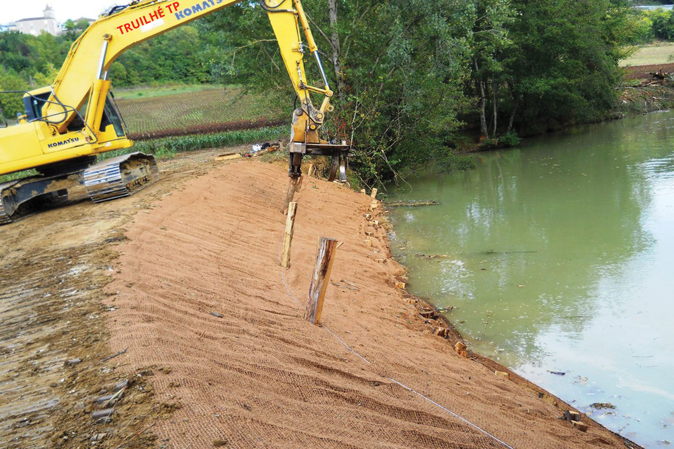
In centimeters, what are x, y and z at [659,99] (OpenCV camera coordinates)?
(2148, -836, 3903)

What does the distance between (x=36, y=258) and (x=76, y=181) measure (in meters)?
4.31

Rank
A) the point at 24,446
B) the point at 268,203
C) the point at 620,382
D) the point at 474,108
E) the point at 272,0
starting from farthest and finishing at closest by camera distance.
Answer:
the point at 474,108
the point at 268,203
the point at 272,0
the point at 620,382
the point at 24,446

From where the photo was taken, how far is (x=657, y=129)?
2870cm

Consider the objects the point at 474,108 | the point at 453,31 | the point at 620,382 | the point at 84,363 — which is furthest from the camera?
the point at 474,108

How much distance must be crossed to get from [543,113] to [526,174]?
44.0 ft

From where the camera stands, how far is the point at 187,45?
207 feet

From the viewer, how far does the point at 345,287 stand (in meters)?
9.30

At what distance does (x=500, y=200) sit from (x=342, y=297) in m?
10.4

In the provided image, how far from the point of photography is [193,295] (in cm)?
712

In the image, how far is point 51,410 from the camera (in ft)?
14.4

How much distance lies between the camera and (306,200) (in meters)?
15.0

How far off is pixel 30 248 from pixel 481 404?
782cm

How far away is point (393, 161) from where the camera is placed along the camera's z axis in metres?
20.5

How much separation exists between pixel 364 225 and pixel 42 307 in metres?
8.72

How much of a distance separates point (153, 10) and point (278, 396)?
967 centimetres

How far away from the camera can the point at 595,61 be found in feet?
99.0

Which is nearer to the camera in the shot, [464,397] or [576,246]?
[464,397]

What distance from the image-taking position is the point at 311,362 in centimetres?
554

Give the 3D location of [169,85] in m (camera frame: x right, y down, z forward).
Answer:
(-16.49, -13.72, 57.75)

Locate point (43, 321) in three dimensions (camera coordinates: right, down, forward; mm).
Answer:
(-3157, 1040, 6301)

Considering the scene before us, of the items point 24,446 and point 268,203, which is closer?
point 24,446

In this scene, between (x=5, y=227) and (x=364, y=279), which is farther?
(x=5, y=227)
